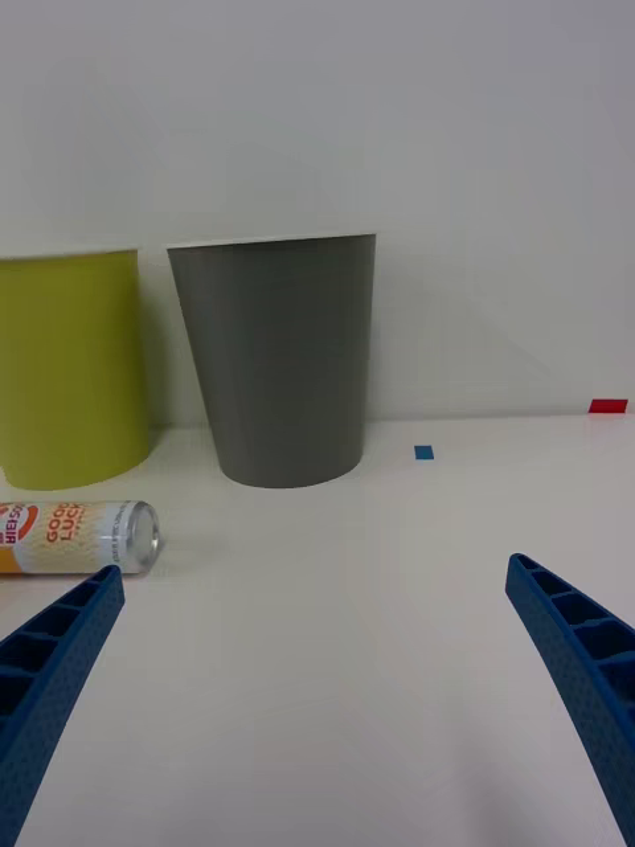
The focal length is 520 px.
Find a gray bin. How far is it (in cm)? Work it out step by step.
Position in the image: (281, 357)
Opposite edges: (270, 241), (286, 487)
Span in pixels = √((286 - 270)² + (487 - 241)²) = 247 px
Physical span ≈ 22.6 cm
Depth = focal length · physical span / span in pixels = 520 · 22.6 / 247 = 47.6 cm
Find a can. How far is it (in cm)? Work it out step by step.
Position in the image: (77, 537)
Opposite edges: (81, 503), (81, 575)
Span in pixels = 575 - 503 = 72 px
Physical span ≈ 5.1 cm
Depth = focal length · physical span / span in pixels = 520 · 5.1 / 72 = 36.8 cm
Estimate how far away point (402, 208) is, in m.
0.57
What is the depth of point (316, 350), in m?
0.46
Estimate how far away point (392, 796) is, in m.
0.22
